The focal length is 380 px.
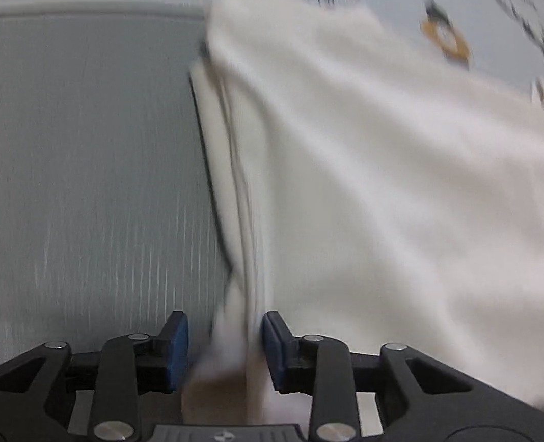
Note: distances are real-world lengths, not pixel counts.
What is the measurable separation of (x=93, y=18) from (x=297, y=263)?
196mm

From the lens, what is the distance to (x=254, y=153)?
0.18m

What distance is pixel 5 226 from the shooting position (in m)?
0.15

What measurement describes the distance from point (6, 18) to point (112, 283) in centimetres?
19.6

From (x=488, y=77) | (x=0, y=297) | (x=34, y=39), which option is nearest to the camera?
(x=0, y=297)

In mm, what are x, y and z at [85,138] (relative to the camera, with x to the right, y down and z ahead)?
(-96, -44, 178)

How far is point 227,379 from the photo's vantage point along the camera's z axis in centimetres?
15.3

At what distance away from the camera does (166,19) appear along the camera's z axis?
0.702 feet

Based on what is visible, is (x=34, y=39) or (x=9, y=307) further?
(x=34, y=39)

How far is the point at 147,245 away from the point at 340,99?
0.13 metres

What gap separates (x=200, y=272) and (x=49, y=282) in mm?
73

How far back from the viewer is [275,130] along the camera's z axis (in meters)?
0.19

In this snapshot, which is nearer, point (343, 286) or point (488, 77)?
point (343, 286)

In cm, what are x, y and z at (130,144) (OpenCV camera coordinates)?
(-7.2, -4.0, 18.5)

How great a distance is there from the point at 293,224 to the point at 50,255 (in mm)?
116

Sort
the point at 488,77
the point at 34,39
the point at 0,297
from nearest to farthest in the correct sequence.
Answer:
the point at 0,297
the point at 34,39
the point at 488,77

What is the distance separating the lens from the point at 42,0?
0.630 feet

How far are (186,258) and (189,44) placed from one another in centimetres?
13.3

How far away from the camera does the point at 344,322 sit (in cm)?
17.2

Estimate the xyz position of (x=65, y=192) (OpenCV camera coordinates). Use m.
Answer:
(-0.101, -0.015, 0.167)

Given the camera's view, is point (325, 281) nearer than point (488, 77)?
Yes

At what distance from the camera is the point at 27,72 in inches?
6.95

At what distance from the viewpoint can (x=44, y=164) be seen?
0.17 m
